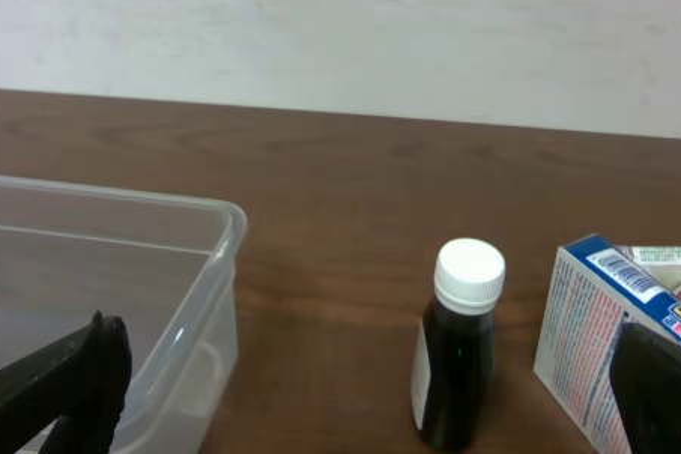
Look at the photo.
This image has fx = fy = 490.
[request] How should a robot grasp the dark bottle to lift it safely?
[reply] Grip its sides gently and keep it upright
[request] What's the approach distance from the fingertips to the white cap @ (469, 274) in millimeters? Return JSON.
[reply] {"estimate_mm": 95}
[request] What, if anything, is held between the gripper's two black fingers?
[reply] The gripper isn't holding anything between its fingers.
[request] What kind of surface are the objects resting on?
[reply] A dark brown wood-grain surface
